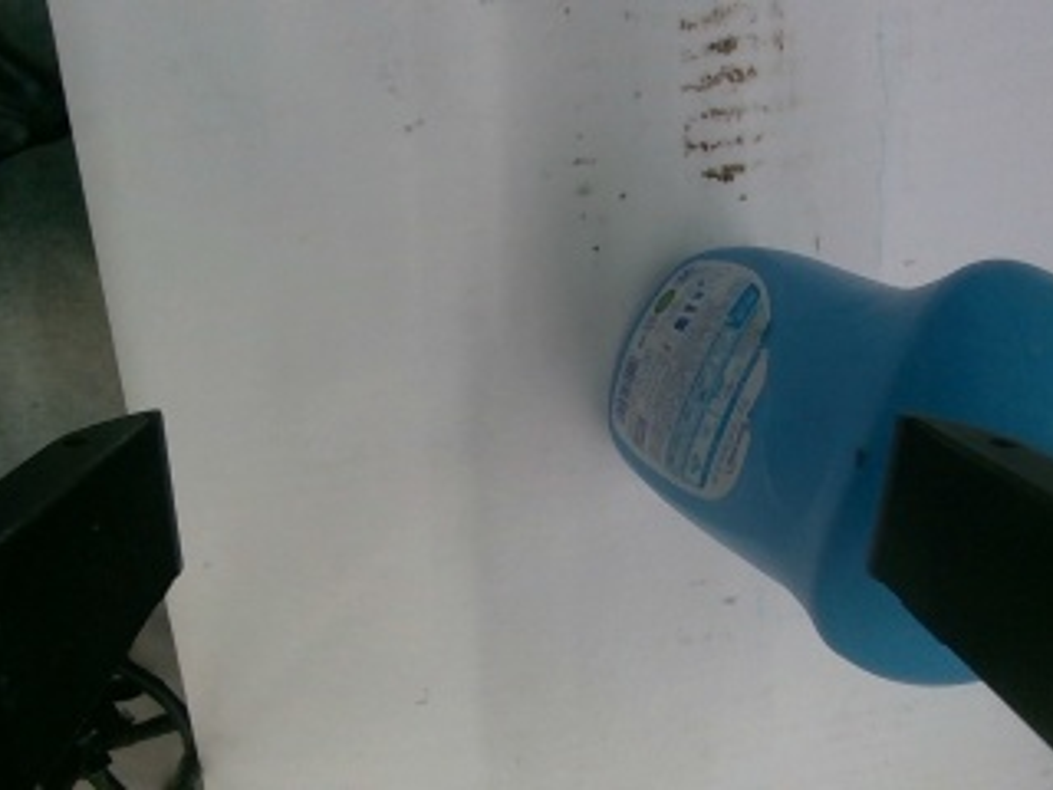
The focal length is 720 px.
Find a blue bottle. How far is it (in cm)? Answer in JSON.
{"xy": [781, 353], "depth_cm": 17.4}
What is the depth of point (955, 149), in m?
0.276
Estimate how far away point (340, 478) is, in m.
0.287
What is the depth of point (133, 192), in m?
0.262
